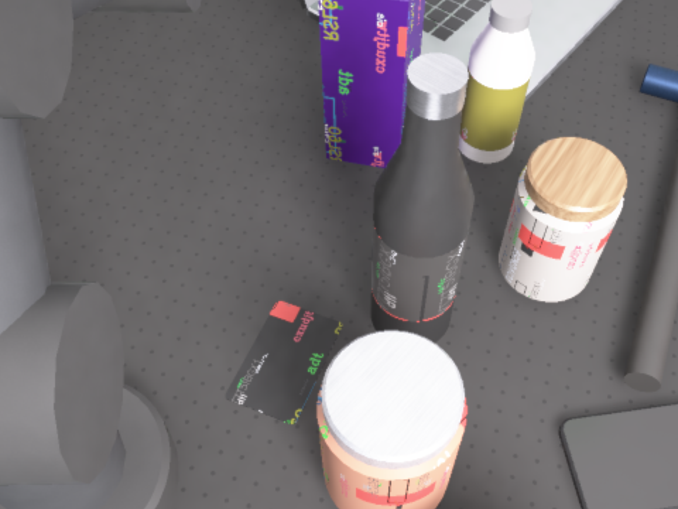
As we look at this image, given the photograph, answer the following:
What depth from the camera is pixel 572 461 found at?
0.481m

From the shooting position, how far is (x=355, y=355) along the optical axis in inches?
15.88

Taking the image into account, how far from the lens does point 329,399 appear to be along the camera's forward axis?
1.276 ft

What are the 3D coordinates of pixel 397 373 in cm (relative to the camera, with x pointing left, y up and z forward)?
(-3.1, -6.3, 39.6)

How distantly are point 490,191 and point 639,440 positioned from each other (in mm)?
235

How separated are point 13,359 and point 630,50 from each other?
2.077 ft

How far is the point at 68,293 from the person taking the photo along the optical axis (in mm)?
346

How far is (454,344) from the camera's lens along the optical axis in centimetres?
54.2

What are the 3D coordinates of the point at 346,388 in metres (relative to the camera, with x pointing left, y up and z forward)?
(-0.004, -0.070, 0.392)

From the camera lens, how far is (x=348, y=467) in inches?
15.35

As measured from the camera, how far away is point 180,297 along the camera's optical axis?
1.872ft

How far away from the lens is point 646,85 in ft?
2.207

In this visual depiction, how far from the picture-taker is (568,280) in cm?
53.1

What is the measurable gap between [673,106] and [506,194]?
7.74 inches

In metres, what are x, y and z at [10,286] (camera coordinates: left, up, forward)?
(0.139, -0.014, 0.325)

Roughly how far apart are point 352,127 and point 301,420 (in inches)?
9.46
